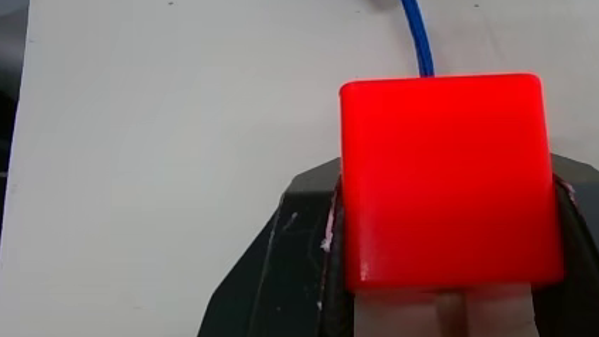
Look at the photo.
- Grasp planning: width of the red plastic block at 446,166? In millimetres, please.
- 28 millimetres.
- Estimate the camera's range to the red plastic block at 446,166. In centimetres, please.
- 7.6 centimetres.
